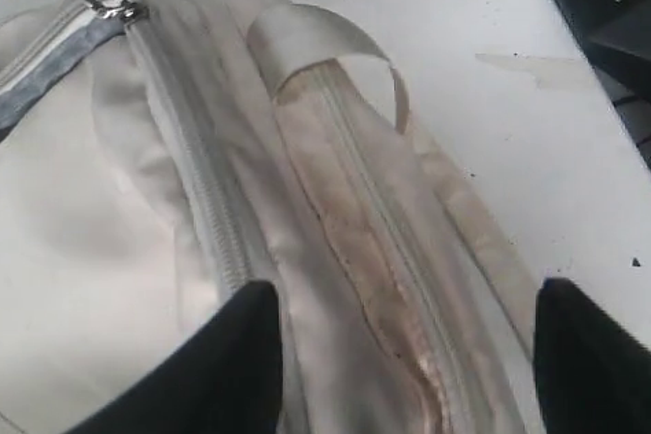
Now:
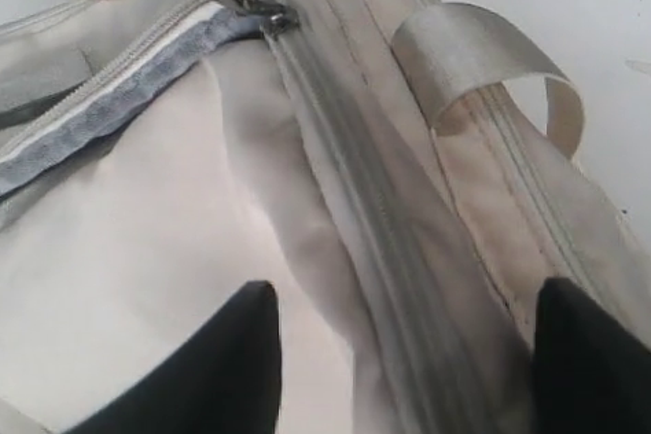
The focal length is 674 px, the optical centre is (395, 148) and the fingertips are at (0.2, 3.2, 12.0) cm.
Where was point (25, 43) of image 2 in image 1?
out of view
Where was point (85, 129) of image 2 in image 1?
out of view
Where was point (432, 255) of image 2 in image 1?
[240, 170]
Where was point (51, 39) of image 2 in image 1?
out of view
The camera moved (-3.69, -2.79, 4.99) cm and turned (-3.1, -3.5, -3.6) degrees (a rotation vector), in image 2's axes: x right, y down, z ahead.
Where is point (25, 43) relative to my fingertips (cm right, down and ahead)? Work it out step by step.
Match in image 1: out of view, so can't triangulate
Depth by eye: about 24.0 cm
Right of the camera: about -13.0 cm
Down from the camera: about -3.7 cm
From the fingertips = (right, down, depth) - fingertips = (-13.0, -3.7, 24.0) - (0.2, 3.2, 12.0) = (-13.2, -6.9, 12.0) cm
Would closing now pinch that exact spot? no
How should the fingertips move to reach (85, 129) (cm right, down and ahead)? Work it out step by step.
Match in image 1: out of view, so can't triangulate
Depth by eye: about 19.5 cm
Right of the camera = (x - centre x) * depth / focal length = (85 - 395) * 19.5 / 674 = -9.0 cm
Down from the camera = (y - centre y) * depth / focal length = (129 - 148) * 19.5 / 674 = -0.5 cm
From the fingertips = (right, down, depth) - fingertips = (-9.0, -0.5, 19.5) - (0.2, 3.2, 12.0) = (-9.2, -3.7, 7.5) cm
Would closing now pinch that exact spot? no
